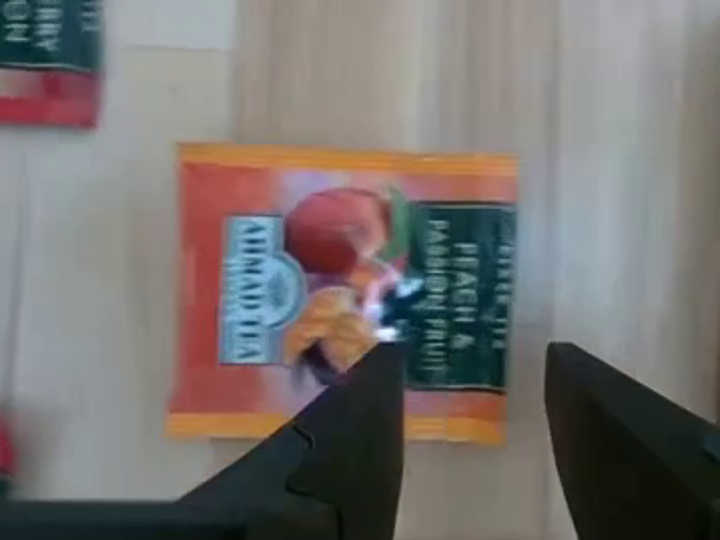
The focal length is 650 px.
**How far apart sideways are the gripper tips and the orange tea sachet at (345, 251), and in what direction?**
left: 2.6 centimetres

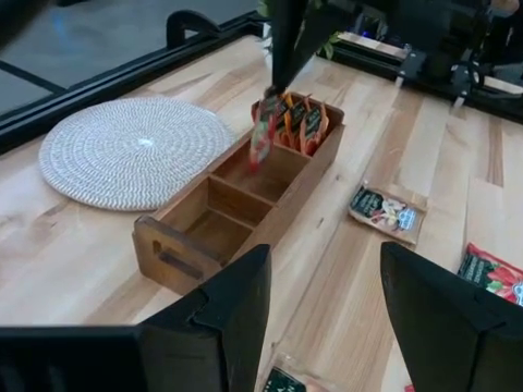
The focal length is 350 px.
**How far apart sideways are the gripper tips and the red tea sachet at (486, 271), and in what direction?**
right: 16.9 centimetres

